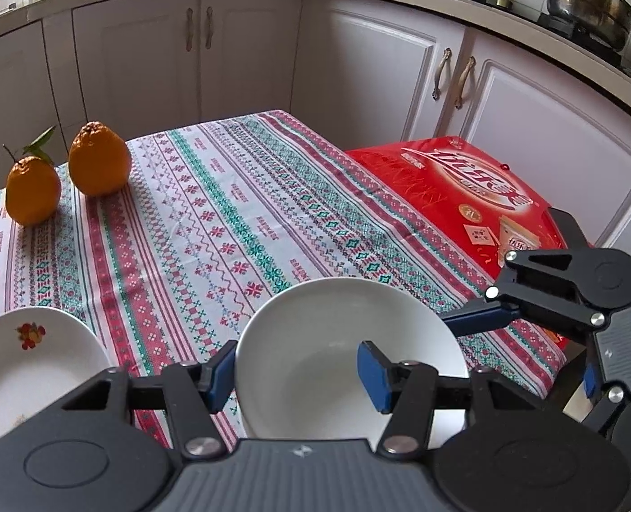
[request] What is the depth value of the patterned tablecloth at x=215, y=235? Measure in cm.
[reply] Depth: 32.8 cm.
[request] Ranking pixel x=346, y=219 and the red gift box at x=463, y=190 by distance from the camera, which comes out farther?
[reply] The red gift box at x=463, y=190 is the more distant one.
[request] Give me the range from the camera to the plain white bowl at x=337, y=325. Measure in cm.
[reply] 18.3 cm or so.
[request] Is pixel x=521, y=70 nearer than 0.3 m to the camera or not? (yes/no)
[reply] No
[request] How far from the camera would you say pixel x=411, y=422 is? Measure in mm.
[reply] Estimated at 65 mm.
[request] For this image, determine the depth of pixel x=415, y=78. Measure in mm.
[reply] 753 mm or so.
